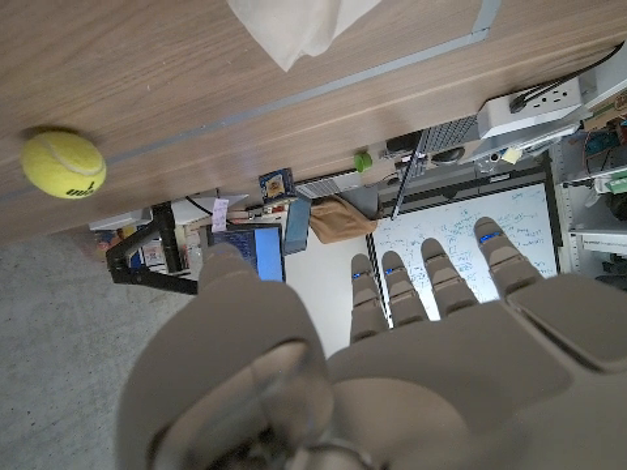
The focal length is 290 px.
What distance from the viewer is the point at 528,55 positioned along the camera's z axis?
35.1 cm

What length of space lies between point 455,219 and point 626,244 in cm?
91.3

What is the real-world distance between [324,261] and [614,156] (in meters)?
2.054

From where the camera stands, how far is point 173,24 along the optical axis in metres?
0.228

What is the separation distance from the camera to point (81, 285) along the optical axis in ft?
3.752

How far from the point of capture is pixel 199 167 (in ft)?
1.795

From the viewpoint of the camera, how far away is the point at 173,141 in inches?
16.72

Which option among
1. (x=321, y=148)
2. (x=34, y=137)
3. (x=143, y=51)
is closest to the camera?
(x=143, y=51)

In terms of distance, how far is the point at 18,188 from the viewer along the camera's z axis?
0.496 m

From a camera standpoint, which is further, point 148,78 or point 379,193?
point 379,193

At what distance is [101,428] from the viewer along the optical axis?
1.093m

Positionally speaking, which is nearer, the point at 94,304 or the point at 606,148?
the point at 94,304

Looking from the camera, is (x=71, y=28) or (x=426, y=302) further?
(x=426, y=302)

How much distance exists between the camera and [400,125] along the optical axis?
1.705 ft

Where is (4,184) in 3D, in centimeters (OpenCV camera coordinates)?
(-43.4, -6.4, 47.1)

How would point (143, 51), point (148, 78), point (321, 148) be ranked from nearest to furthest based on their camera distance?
point (143, 51) < point (148, 78) < point (321, 148)

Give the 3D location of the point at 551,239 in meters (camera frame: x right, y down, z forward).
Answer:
(1.538, 0.026, 1.698)

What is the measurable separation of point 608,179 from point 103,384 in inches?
99.47

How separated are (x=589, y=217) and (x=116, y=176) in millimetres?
2412

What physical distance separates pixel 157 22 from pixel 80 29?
4.9 cm

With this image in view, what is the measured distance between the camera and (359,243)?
2345mm

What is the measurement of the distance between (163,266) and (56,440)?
1.849 feet

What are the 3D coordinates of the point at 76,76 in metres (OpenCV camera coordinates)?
(-0.192, -0.119, 0.268)
